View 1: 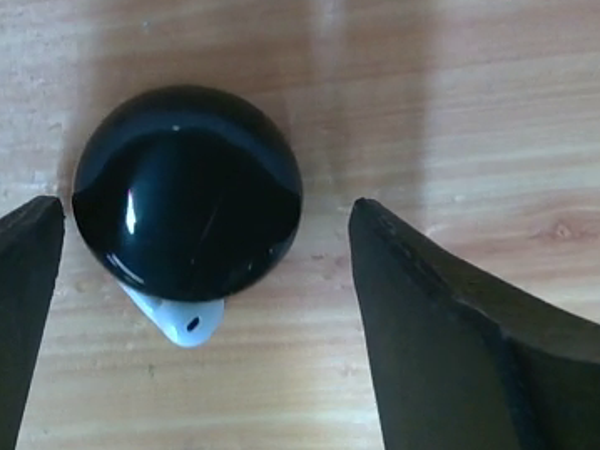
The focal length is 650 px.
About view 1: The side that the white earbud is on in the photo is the left.
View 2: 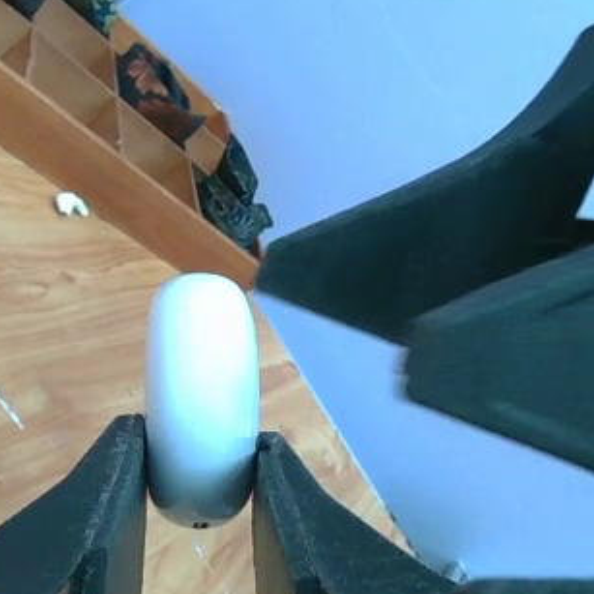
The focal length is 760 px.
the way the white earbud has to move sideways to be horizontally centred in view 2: right.
